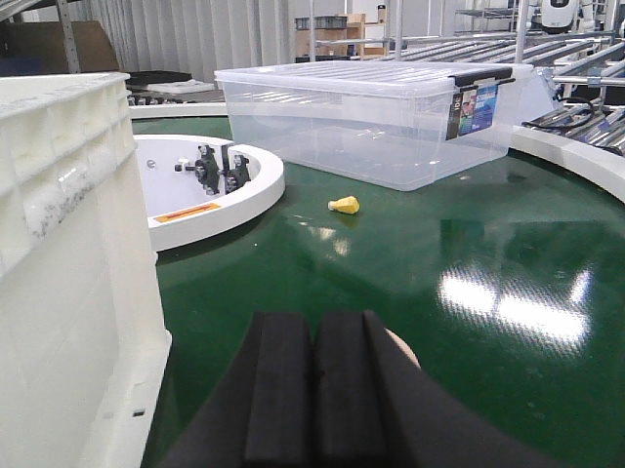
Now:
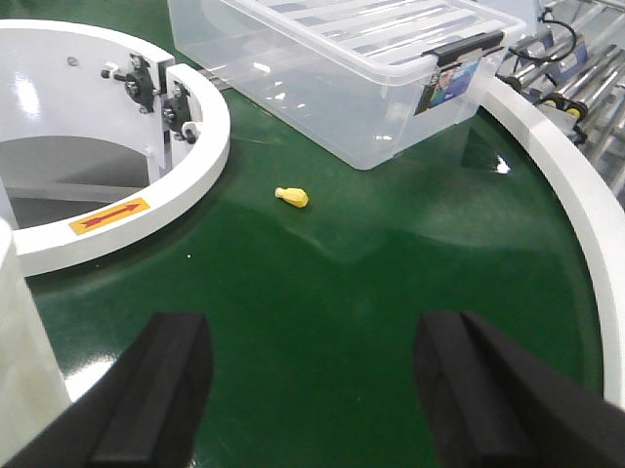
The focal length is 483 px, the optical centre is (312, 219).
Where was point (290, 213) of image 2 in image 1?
[344, 217]
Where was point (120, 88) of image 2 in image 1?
[190, 178]
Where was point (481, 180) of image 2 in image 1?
[524, 187]
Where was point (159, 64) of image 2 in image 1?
[222, 147]
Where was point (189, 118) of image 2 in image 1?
[248, 179]
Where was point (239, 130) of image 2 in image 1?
[293, 180]
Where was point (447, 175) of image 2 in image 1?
[489, 187]
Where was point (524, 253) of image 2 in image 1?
[580, 222]
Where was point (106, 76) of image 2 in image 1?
[179, 169]
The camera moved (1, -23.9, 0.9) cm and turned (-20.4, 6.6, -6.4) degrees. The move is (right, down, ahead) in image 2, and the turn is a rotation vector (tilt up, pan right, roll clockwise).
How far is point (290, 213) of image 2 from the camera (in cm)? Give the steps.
Match in image 1: (344, 217)
Lens distortion: small
With the camera's turn undone = (344, 217) rotated by (20.4, -6.6, 6.4) degrees = (298, 38)
Shift in y = 38 − 213 = -175 px
Pixels from centre = 38 − 219 = -181 px
Depth = (focal length × move down − pixels from centre × move ahead) / shift = (483 × (-23.9) − (-181) × 0.9) / (-175) = (-11543.7 − (-162.9)) / (-175) = -11380.8 / (-175) = 65.0 cm
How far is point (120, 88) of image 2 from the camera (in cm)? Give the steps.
Match in image 1: (190, 178)
Lens distortion: small
With the camera's turn undone = (190, 178) rotated by (20.4, -6.6, 6.4) degrees = (128, -34)
Shift in y = -34 − 88 = -122 px
Pixels from centre = -34 − 219 = -253 px
Depth = (focal length × move down − pixels from centre × move ahead) / shift = (483 × (-23.9) − (-253) × 0.9) / (-122) = (-11543.7 − (-227.7)) / (-122) = -11316 / (-122) = 92.8 cm
